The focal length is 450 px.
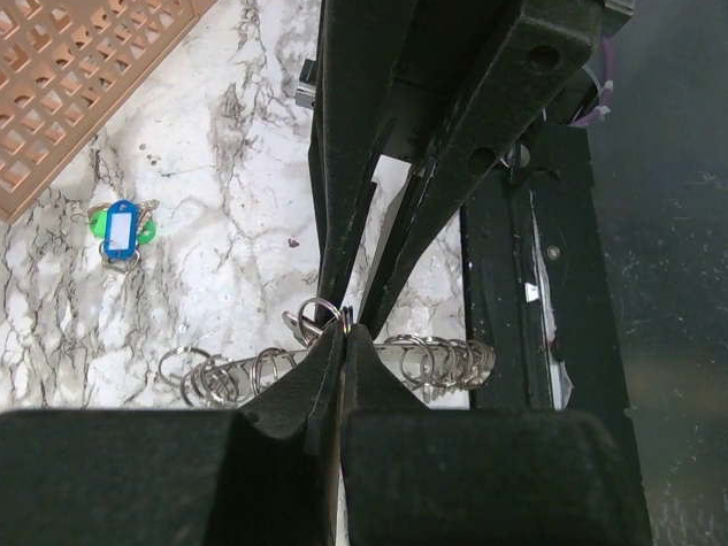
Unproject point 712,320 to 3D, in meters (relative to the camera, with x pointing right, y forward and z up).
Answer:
(0.297, 0.376, -0.040)

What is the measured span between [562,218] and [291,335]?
0.837 feet

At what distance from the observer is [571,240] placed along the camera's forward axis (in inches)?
15.29

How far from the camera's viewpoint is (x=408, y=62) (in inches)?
5.35

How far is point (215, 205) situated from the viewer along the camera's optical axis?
1.208ft

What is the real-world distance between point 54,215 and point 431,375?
33.2cm

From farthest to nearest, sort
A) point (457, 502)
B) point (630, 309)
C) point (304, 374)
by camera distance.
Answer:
point (630, 309) → point (304, 374) → point (457, 502)

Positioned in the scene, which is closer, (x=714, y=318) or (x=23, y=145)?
(x=23, y=145)

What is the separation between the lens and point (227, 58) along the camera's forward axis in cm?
42.2

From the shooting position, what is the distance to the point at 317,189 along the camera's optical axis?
0.16 meters

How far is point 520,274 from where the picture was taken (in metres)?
0.38

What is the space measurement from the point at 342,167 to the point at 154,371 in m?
0.25

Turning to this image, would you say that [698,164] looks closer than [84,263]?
No

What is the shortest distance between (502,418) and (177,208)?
373 millimetres

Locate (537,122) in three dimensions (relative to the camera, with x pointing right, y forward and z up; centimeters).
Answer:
(16.4, 42.4, 14.3)

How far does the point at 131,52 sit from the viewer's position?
37.8cm

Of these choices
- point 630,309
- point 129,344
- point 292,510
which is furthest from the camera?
point 630,309

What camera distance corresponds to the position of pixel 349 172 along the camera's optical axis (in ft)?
0.45

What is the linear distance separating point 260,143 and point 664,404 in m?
0.39

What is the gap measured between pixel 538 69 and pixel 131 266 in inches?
12.73

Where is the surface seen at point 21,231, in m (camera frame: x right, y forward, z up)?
(-0.262, 0.343, 0.032)

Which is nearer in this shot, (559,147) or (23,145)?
(23,145)

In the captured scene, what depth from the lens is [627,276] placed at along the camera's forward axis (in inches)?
15.08
